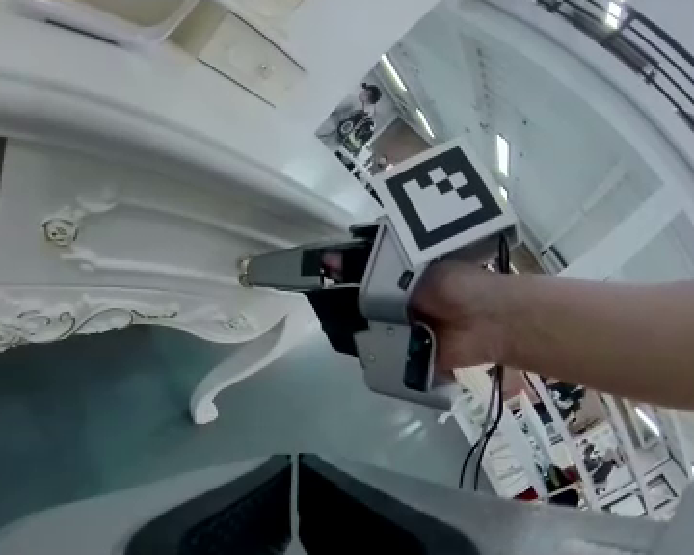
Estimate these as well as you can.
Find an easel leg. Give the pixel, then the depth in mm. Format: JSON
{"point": null, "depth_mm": null}
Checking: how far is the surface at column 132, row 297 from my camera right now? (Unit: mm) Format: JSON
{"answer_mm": 217}
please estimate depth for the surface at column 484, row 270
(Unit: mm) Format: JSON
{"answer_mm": 173}
